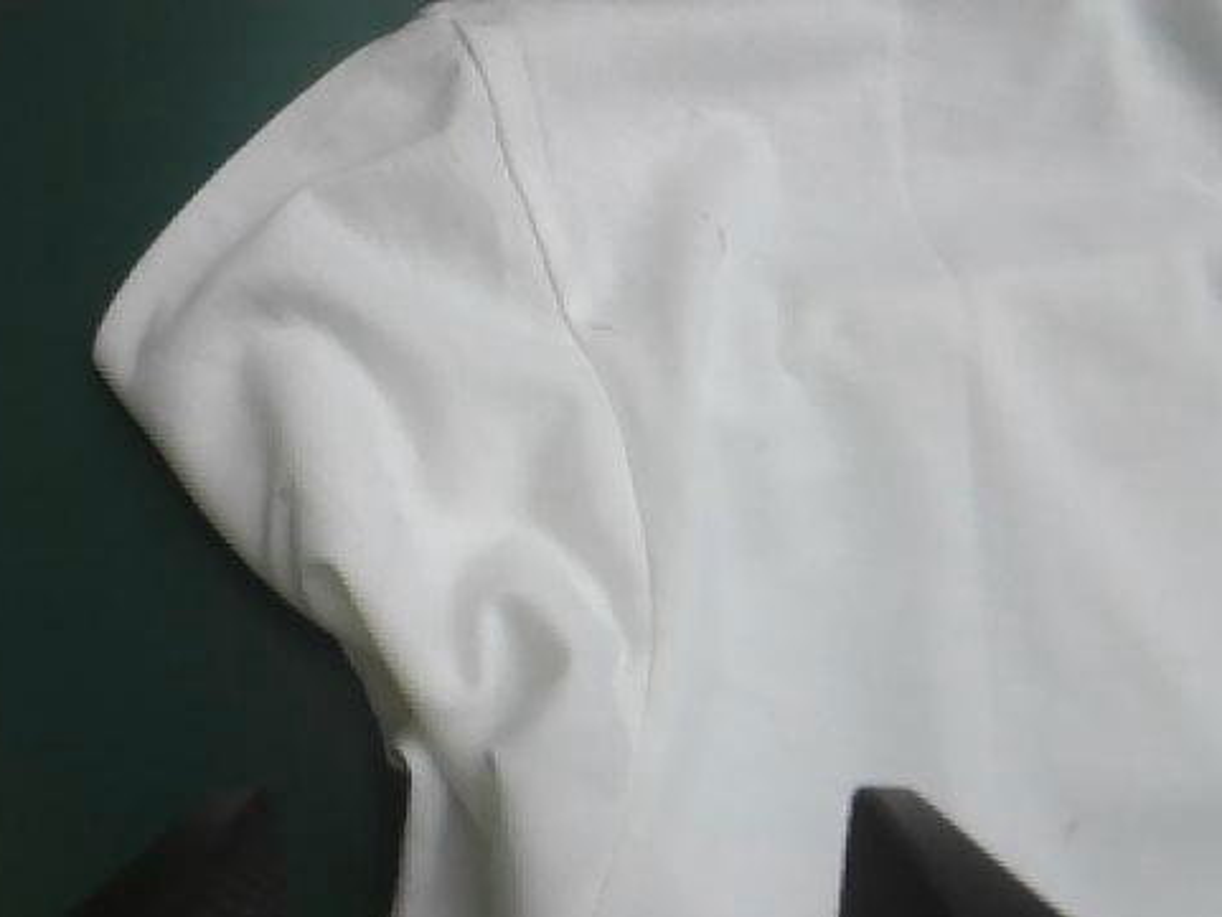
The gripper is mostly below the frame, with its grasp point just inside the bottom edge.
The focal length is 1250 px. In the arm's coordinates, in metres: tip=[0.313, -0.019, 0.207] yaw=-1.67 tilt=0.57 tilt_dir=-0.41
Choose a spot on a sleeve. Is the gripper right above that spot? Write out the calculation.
Sleeve: pixel (344, 349)
Spot straight below the gripper: (464, 831)
Offset right in the image ≈ -0.021 m
Offset up in the image ≈ 0.086 m
Image right, in the arm's axes = (cos(yaw), sin(yaw)) = (cos(-1.67), sin(-1.67)) = (-0.099, -0.995)
Image up, in the arm's axes = (-sin(yaw), cos(yaw)) = (0.995, -0.099)
Move = offset right × image right + offset up × image up = -0.021 × (-0.099, -0.995) + 0.086 × (0.995, -0.099) = (0.088, 0.012) m
New position = tip + move = (0.313, -0.019) + (0.088, 0.012) = (0.401, -0.007) m
Distance to move = √(0.088² + 0.012²) = 0.089 m
Lined up (within 0.02 m)? 0.089 ≥ 0.02, so no
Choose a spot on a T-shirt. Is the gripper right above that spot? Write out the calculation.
T-shirt: pixel (755, 407)
Spot straight below the gripper: (464, 831)
Offset right in the image ≈ 0.062 m
Offset up in the image ≈ 0.082 m
Image right, in the arm's axes = (cos(yaw), sin(yaw)) = (cos(-1.67), sin(-1.67)) = (-0.099, -0.995)
Image up, in the arm's axes = (-sin(yaw), cos(yaw)) = (0.995, -0.099)
Move = offset right × image right + offset up × image up = 0.062 × (-0.099, -0.995) + 0.082 × (0.995, -0.099) = (0.075, -0.070) m
New position = tip + move = (0.313, -0.019) + (0.075, -0.070) = (0.388, -0.089) m
Distance to move = √(0.075² + (-0.070)²) = 0.103 m
Lined up (within 0.02 m)? 0.103 ≥ 0.02, so no
